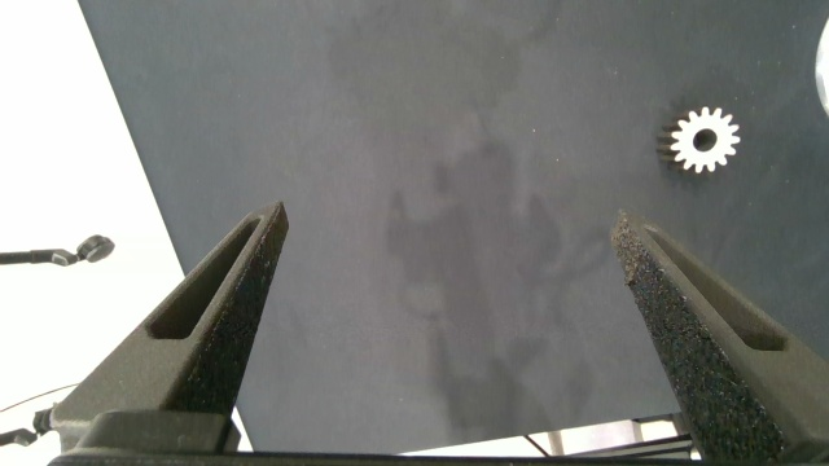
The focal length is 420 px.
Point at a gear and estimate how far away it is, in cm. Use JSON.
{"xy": [701, 136], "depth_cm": 28.9}
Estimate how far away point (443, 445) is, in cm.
38.1
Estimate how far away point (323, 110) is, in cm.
33.4
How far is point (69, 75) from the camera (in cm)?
35.6
